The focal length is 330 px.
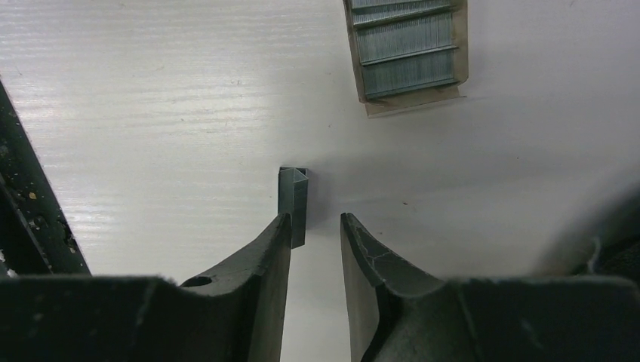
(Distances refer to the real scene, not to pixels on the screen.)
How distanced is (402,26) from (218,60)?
72mm

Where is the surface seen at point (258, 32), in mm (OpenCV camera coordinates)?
(-23, -57, 125)

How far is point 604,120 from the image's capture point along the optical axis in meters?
0.14

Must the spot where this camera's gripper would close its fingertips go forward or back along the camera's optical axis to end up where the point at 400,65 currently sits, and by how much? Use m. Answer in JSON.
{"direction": "back", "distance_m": 0.025}

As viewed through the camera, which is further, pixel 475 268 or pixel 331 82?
pixel 475 268

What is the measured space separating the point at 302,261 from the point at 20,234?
156 millimetres

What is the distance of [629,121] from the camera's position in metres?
0.14

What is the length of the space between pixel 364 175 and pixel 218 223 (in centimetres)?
7.8

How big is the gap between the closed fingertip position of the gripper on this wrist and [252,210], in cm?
3.4

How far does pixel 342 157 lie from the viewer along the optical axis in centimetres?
14.9

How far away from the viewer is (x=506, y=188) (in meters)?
0.15

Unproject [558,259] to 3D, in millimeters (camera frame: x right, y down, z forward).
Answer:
(130, 42, 175)

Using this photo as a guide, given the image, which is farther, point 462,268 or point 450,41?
point 462,268

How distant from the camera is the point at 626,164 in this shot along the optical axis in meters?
0.15

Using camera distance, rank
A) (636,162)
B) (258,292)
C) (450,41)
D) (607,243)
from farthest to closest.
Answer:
(607,243)
(636,162)
(450,41)
(258,292)

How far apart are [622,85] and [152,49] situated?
0.19 m

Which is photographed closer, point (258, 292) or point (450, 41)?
point (258, 292)

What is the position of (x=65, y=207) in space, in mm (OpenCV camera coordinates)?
(-127, 12, 162)

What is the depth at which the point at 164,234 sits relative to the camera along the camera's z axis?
0.17 meters

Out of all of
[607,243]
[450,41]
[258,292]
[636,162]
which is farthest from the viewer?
[607,243]

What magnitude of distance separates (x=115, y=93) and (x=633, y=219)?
25.1cm

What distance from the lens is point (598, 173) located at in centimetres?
15.1

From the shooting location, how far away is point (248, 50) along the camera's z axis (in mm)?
128

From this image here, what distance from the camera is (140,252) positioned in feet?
0.58

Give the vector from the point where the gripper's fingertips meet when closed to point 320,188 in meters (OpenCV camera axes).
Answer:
(0.003, -0.014, 0.006)

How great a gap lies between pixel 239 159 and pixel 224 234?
1.73 inches

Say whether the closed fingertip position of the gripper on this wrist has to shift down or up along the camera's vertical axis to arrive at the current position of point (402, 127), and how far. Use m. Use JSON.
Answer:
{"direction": "up", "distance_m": 0.040}
